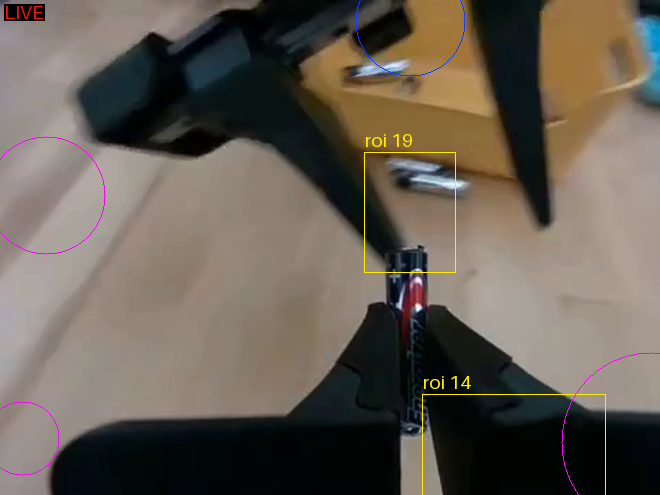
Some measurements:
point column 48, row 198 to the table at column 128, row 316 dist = 10.2 cm
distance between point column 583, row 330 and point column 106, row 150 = 29.6 cm
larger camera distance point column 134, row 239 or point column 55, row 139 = point column 55, row 139
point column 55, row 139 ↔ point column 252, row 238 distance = 15.8 cm
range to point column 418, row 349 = 8.7 cm
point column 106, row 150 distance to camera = 29.2 cm
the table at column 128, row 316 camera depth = 21.6 cm
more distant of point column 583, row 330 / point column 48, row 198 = point column 48, row 198
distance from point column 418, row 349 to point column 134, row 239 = 20.2 cm
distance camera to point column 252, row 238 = 24.7 cm
